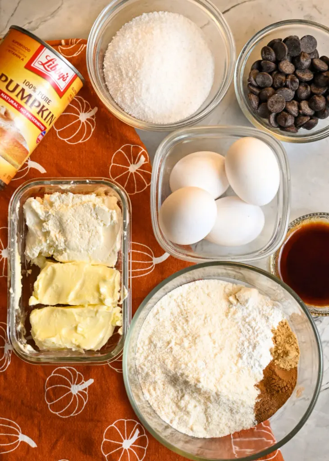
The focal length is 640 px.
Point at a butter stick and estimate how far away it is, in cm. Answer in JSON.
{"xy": [76, 285], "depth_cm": 56.1}
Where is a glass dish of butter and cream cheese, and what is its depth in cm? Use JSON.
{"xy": [73, 271], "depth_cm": 56.1}
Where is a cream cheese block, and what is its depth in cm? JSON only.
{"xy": [73, 228], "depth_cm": 56.2}
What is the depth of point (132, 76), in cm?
56.1
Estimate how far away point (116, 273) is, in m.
0.564
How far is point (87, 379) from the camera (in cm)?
58.0
